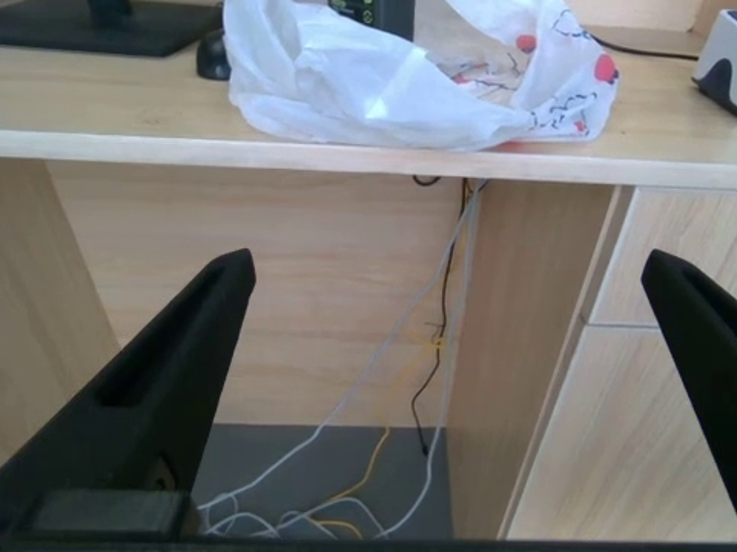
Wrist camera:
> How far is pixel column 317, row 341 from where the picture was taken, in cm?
Pixel column 317, row 341 sits about 107.0 cm away.
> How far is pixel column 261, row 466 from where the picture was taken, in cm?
Pixel column 261, row 466 sits about 115.5 cm away.
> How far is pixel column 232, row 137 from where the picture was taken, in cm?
Pixel column 232, row 137 sits about 34.2 cm away.
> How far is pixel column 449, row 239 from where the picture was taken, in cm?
Pixel column 449, row 239 sits about 88.2 cm away.
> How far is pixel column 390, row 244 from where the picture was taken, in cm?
Pixel column 390, row 244 sits about 90.6 cm away.
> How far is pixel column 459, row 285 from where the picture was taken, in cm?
Pixel column 459, row 285 sits about 91.2 cm away.
